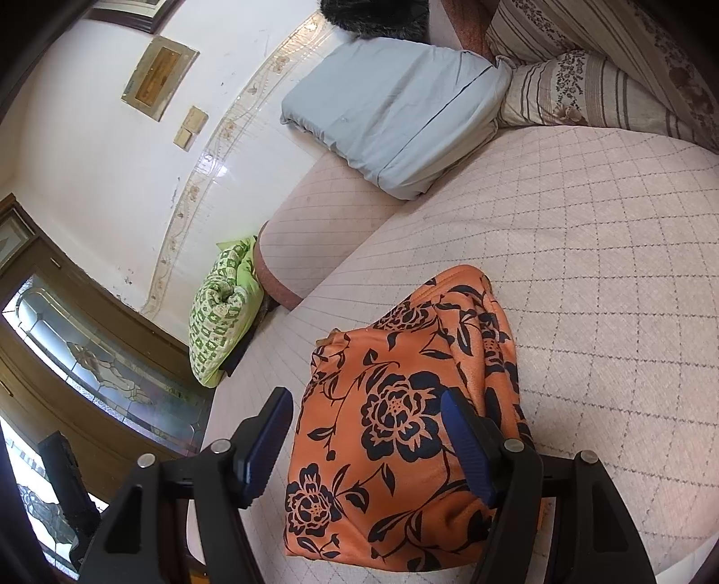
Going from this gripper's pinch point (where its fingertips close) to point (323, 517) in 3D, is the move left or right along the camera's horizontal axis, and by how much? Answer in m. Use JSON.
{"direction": "left", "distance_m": 0.036}

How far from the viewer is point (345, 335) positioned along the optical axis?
1.101ft

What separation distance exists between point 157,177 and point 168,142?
0.169m

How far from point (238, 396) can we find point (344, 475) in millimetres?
661

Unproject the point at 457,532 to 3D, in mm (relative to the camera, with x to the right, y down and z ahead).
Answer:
(46, 107, 101)

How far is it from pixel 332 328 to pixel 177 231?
3.301ft

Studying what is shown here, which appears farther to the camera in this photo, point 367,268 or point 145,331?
point 145,331

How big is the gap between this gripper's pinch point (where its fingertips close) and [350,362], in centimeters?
17.2

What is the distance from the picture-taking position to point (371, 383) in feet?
0.741

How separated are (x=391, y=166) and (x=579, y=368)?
1.422 feet

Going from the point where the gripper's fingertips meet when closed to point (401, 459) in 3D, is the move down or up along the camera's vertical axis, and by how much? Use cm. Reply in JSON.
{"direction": "down", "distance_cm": 5.6}

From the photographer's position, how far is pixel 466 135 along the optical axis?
388 millimetres

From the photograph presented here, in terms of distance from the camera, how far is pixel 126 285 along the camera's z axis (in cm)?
117.2

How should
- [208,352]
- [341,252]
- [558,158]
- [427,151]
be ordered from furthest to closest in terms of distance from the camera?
[208,352] > [341,252] > [427,151] > [558,158]

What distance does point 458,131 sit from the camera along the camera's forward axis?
38.3 centimetres

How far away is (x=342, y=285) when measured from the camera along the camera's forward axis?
22.79 inches

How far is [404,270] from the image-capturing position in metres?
0.427

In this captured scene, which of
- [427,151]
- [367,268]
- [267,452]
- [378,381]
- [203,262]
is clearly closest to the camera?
[267,452]

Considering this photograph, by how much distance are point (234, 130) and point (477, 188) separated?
2.863ft

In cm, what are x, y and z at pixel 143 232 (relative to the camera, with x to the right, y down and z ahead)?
(-107.1, -40.9, 98.4)

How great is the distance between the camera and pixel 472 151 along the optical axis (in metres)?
0.446

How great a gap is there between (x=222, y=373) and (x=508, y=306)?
1.050 meters

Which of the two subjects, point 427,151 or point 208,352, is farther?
point 208,352

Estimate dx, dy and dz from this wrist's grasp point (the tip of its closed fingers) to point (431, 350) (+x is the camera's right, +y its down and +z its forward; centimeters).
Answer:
(4.9, -1.2, 7.1)

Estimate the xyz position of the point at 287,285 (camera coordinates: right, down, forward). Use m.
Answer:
(-0.225, -0.091, 0.793)

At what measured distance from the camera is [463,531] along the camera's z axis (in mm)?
100
